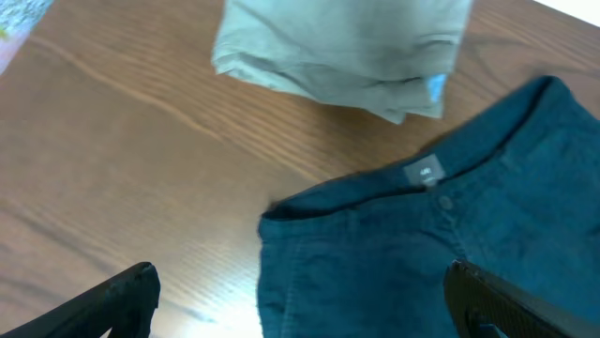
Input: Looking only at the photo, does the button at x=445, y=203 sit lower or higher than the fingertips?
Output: Higher.
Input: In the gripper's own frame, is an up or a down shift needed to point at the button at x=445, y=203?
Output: Down.
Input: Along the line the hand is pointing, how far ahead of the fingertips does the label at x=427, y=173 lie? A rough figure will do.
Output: 25 centimetres.
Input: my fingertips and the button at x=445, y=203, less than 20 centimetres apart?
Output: No.
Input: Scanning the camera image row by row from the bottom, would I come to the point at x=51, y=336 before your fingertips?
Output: Yes.
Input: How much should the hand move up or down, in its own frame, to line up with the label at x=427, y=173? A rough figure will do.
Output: Down by 9 centimetres.
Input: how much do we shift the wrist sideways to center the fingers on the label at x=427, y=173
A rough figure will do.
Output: Right by 15 centimetres.
